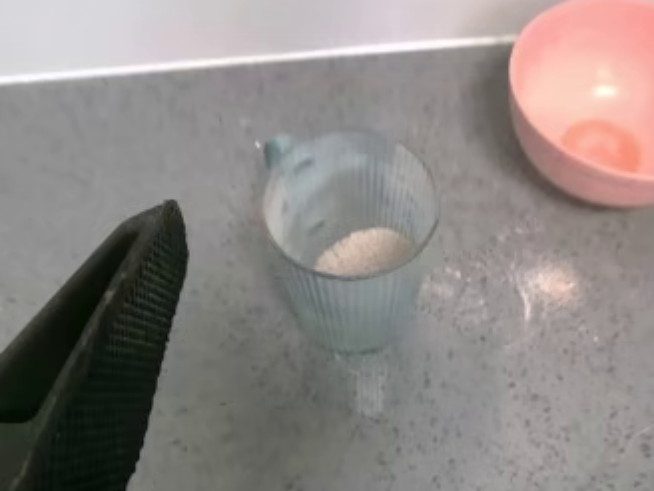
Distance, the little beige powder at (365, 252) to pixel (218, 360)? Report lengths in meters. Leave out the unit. 0.106
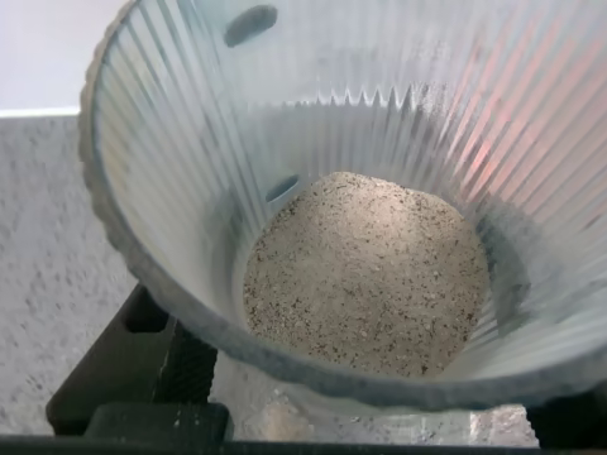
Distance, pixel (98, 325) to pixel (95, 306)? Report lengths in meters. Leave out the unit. 0.012
